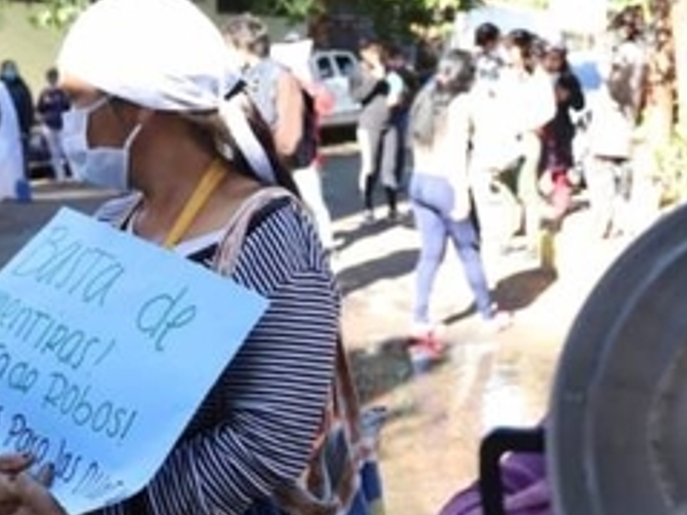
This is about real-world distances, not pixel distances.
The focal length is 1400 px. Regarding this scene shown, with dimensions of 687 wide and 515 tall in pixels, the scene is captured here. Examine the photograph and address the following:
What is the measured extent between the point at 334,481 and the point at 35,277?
62cm

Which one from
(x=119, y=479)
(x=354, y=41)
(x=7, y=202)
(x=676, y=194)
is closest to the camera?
(x=119, y=479)

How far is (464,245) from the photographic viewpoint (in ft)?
27.5

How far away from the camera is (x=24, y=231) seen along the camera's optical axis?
1440 cm

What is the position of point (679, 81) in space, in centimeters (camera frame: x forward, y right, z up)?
(954, 232, 121)

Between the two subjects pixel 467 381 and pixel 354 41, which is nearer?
pixel 467 381

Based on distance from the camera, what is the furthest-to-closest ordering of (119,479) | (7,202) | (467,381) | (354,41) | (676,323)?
(354,41) > (7,202) > (467,381) > (119,479) > (676,323)

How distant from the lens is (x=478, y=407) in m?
7.06

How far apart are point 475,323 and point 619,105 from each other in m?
3.96

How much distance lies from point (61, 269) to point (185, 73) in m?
0.40

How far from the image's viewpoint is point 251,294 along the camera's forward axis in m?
2.12

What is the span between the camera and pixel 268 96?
858cm

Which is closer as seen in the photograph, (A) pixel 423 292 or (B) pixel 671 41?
(A) pixel 423 292

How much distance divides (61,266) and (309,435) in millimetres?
550

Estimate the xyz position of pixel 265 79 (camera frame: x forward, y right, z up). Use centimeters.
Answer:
(857, -47, 108)

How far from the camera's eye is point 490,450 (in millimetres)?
1146

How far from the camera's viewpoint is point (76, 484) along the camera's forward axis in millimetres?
2141

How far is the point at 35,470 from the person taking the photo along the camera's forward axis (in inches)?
86.8

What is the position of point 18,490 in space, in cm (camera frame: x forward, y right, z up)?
(220, -50, -36)

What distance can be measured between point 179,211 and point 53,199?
607 inches

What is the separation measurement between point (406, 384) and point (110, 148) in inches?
205

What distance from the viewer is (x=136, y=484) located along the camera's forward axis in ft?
6.70

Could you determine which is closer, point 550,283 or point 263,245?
point 263,245
